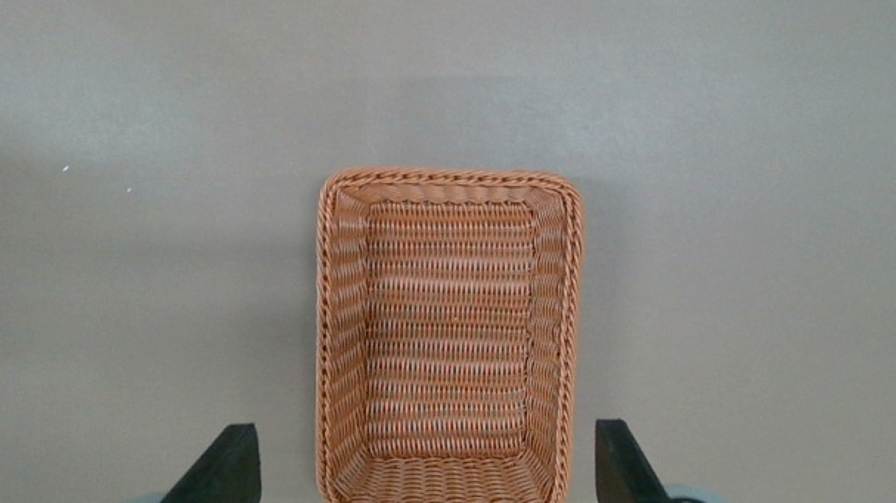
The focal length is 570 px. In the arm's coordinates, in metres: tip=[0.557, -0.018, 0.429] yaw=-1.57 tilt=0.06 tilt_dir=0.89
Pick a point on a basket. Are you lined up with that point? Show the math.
Basket: at (450, 266)
Where the gripper would land: (471, 250)
Error right in the image ~ -0.021 m
Error up in the image ~ -0.016 m
Image right, in the arm's axes = (cos(yaw), sin(yaw)) = (cos(-1.57), sin(-1.57)) = (0.001, -1.000)
Image up, in the arm's axes = (-sin(yaw), cos(yaw)) = (1.000, 0.001)
Move = error right * image right + error up * image up = -0.021 * (0.001, -1.000) + (-0.016) * (1.000, 0.001) = (-0.016, 0.021) m
Goal = tip + move = (0.557, -0.018) + (-0.016, 0.021) = (0.541, 0.003) m
Length of the move = sqrt((-0.016)**2 + 0.021**2) = 0.026 m
Lined up (within 0.02 m)? 0.026 >= 0.02, so no
